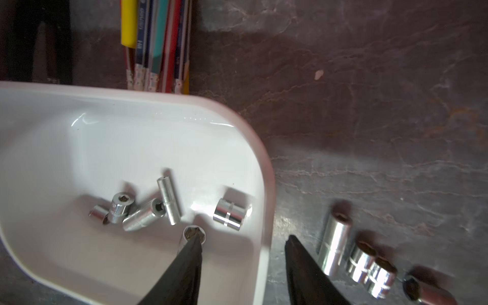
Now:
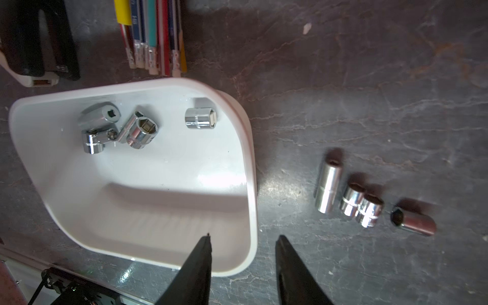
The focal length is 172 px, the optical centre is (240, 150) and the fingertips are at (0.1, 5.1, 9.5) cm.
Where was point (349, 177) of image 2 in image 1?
[357, 235]
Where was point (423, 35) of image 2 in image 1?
[437, 95]
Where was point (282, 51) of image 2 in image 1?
[292, 94]
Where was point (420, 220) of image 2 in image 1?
[439, 297]
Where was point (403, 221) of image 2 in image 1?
[420, 296]
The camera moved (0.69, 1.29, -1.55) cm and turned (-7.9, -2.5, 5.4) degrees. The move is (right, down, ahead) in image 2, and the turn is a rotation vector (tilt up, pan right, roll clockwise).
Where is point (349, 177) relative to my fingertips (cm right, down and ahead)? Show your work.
Match in image 1: (357, 235)
Lens distortion: small, but non-square pixels can throw off triangulation
Estimated depth ≈ 16.6 cm
Right of the camera = (x - centre x) * depth / focal length = (349 - 240) * 16.6 / 172 = 10.5 cm
Down from the camera = (y - centre y) * depth / focal length = (177 - 150) * 16.6 / 172 = 2.6 cm
From the fingertips = (right, down, depth) - fingertips = (10.5, 2.6, 16.6) - (0.1, 5.1, 9.5) = (10.4, -2.5, 7.1) cm
Between the fingers? no
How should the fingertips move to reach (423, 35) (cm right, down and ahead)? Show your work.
Match in image 1: (437, 95)
Lens distortion: small
With the camera's turn undone = (437, 95) rotated by (7.9, 2.5, -5.4) degrees = (462, 42)
Disparity in x = 462 - 423 = 39 px
Pixels from centre = 462 - 240 = 222 px
Depth = (focal length * move right - pixels from centre * move ahead) / disparity = (172 * 0.69 - 222 * (-1.55)) / 39 = (118.68 - (-344.1)) / 39 = 462.78 / 39 = 11.9 cm
Right of the camera ≈ 12.7 cm
Down from the camera ≈ -7.5 cm
From the fingertips = (right, down, depth) - fingertips = (12.7, -7.5, 11.9) - (0.1, 5.1, 9.5) = (12.6, -12.6, 2.4) cm
Between the fingers? no
